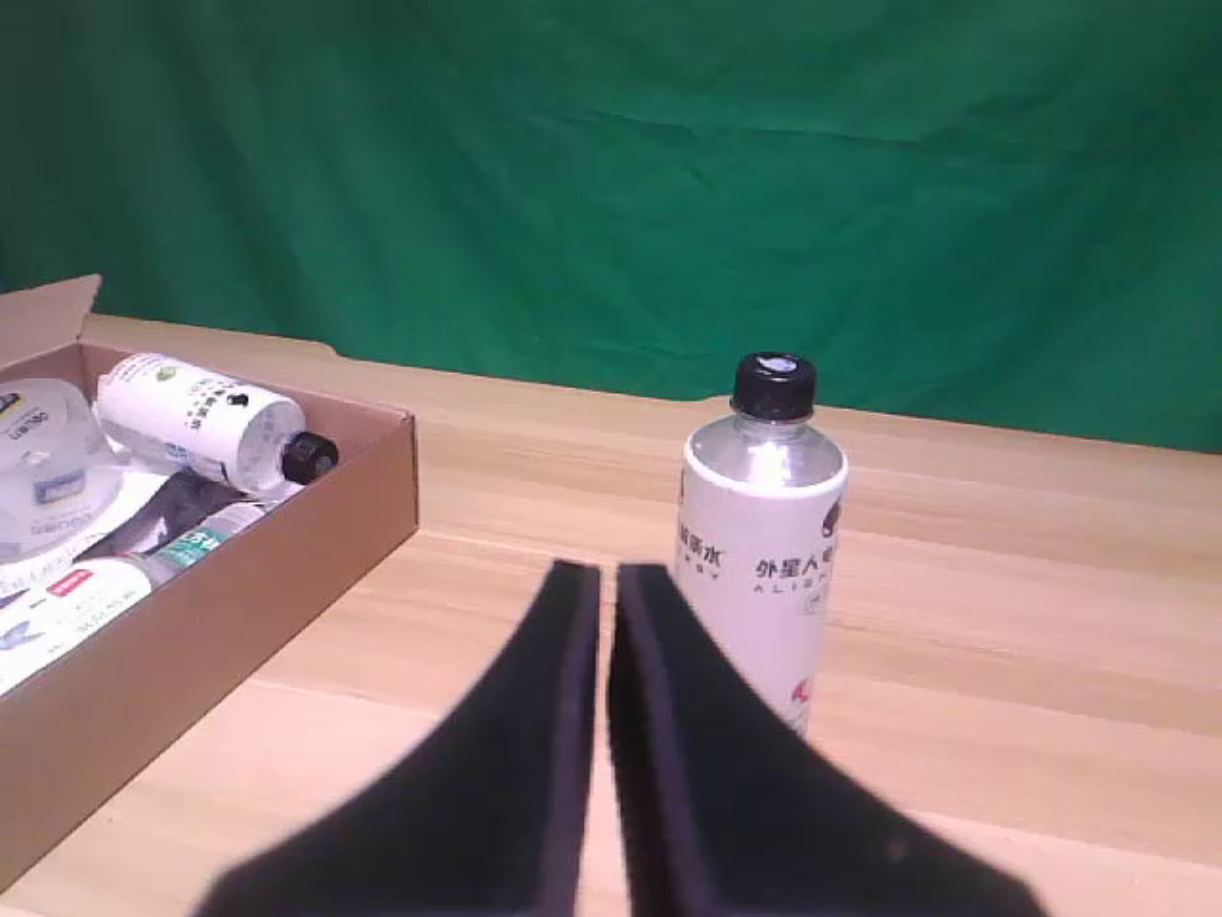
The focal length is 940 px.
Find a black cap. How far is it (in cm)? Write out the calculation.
Position in the image: (774, 390)
Edge pixels: (735, 383), (815, 389)
Apparent span = √((815 − 735)² + (389 − 383)²) = 80 px
Actual span ≈ 2.9 cm
Depth = focal length × actual span ÷ apparent span = 940 × 2.9 ÷ 80 = 34.1 cm
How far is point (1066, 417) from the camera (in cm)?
74.5
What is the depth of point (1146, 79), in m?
0.647
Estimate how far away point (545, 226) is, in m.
0.800
